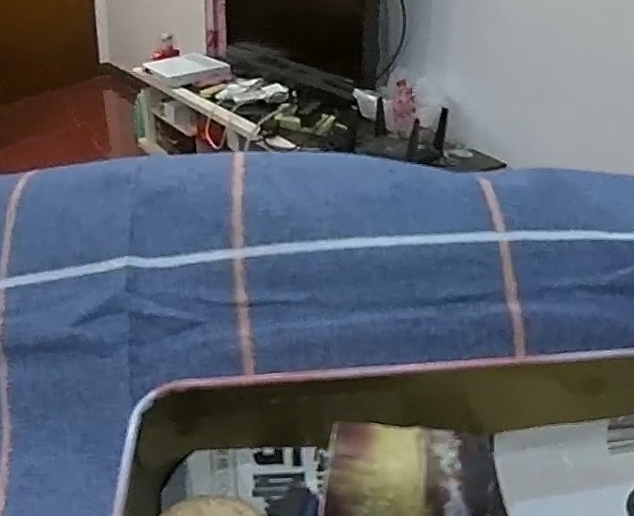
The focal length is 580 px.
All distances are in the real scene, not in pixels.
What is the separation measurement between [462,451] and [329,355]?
0.085 meters

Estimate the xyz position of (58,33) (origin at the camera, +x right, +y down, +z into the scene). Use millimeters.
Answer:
(-1884, -1673, 3699)

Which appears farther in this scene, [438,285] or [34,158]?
[34,158]

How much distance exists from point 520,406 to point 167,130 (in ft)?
6.993

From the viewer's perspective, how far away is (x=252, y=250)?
194mm

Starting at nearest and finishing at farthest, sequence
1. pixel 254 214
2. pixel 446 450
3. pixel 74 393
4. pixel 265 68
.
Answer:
pixel 446 450
pixel 74 393
pixel 254 214
pixel 265 68

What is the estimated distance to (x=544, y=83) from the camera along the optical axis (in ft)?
3.743

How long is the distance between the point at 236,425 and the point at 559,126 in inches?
45.87

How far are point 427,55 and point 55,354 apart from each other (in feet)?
4.555

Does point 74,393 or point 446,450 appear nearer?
point 446,450

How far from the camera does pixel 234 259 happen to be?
0.632 ft

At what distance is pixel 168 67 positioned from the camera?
198.5cm

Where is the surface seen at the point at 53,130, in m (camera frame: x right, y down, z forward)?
(-1.521, -0.778, 3.067)

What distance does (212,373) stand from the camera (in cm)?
18.0

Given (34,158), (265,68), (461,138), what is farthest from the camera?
(34,158)

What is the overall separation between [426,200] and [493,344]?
56 mm

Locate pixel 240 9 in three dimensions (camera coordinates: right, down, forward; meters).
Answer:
(-0.273, -0.840, 1.819)

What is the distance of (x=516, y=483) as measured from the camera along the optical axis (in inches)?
6.24

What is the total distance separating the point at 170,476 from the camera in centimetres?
15.3

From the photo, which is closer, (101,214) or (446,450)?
(446,450)

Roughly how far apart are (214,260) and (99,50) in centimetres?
438.6

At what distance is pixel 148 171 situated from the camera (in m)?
0.213

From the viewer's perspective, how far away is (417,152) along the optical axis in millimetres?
1235
